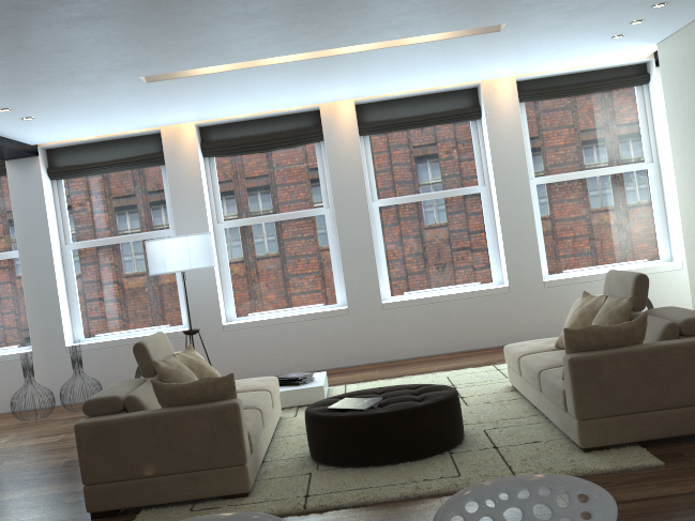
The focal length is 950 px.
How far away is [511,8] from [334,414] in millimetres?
3308

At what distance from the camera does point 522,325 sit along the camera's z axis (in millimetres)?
10836

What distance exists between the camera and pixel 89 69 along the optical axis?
7.09m

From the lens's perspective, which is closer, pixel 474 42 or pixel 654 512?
pixel 654 512

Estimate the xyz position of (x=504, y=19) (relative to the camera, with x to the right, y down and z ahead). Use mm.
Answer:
(1237, -1897, 7485)

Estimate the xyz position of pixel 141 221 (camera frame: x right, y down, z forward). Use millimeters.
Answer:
(-2440, -458, 11197)

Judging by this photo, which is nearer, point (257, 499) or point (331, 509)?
point (331, 509)

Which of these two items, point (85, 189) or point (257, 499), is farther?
point (85, 189)

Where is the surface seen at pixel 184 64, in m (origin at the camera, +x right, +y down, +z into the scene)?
(-1.28, -1.55, 7.44)

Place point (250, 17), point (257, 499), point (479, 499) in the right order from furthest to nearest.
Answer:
1. point (250, 17)
2. point (257, 499)
3. point (479, 499)

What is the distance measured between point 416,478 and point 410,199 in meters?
5.92

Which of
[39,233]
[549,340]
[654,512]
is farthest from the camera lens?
[39,233]

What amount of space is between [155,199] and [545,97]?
4.71 m

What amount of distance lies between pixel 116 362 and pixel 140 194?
6.55 feet

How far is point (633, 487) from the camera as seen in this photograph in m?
4.90

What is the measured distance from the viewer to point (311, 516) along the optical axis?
5.15 m

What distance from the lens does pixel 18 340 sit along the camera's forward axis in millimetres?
11205

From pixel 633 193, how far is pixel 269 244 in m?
4.29

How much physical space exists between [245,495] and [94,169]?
6.36 meters

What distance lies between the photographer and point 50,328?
10.9 m

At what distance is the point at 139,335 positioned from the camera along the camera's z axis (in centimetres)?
1101

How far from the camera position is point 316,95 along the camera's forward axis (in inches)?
393

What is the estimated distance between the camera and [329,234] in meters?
11.1
